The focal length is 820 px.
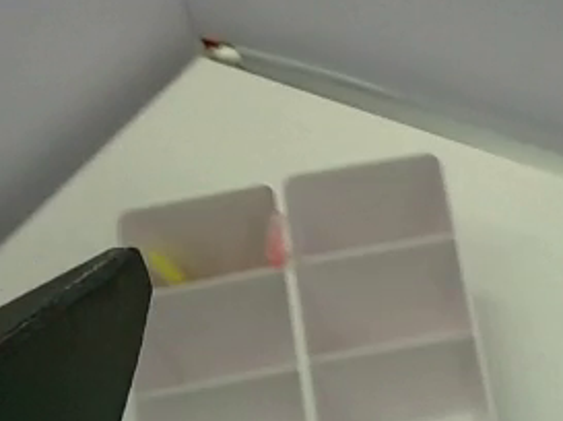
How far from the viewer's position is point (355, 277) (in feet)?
1.550

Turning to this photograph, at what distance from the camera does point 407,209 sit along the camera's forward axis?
498 mm

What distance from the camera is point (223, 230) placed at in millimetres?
503

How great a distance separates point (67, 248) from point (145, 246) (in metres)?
0.181

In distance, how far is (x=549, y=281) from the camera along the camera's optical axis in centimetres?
55.1

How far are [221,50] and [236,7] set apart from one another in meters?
0.059

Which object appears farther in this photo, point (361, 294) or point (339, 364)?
point (361, 294)

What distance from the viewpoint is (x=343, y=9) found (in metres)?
0.674

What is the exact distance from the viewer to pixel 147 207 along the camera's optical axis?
19.09 inches

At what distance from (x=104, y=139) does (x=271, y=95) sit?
0.158m

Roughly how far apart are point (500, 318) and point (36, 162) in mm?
415

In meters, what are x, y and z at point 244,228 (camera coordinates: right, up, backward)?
(-0.021, -0.010, -0.502)

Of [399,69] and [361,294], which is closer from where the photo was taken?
[361,294]

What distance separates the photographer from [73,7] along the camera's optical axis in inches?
27.16

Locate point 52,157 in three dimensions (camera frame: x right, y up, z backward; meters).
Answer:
(-0.197, 0.047, -0.731)

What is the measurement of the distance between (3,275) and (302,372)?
1.034ft

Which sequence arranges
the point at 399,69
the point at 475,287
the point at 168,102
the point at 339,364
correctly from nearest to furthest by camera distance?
1. the point at 339,364
2. the point at 475,287
3. the point at 399,69
4. the point at 168,102

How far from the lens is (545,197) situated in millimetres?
599

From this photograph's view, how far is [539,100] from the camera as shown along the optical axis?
0.613 metres

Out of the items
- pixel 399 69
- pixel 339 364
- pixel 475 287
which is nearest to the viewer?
pixel 339 364

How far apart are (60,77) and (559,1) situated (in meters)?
0.416

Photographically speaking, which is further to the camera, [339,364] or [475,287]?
[475,287]

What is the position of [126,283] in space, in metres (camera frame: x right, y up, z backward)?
(-0.026, -0.012, -0.146)
